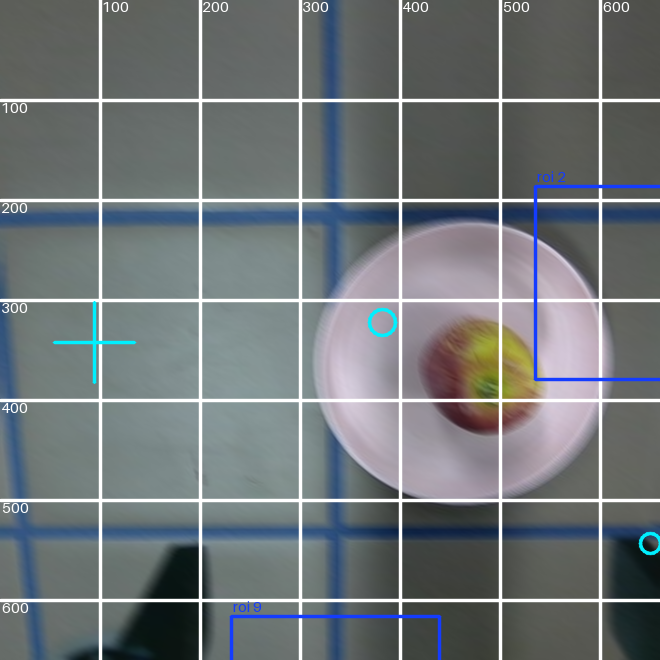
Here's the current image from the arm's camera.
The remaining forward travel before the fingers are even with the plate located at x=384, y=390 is 12.5 in.
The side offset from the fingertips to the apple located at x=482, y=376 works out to 2.7 in to the right.
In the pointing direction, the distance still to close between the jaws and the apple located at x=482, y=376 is 9.6 in.
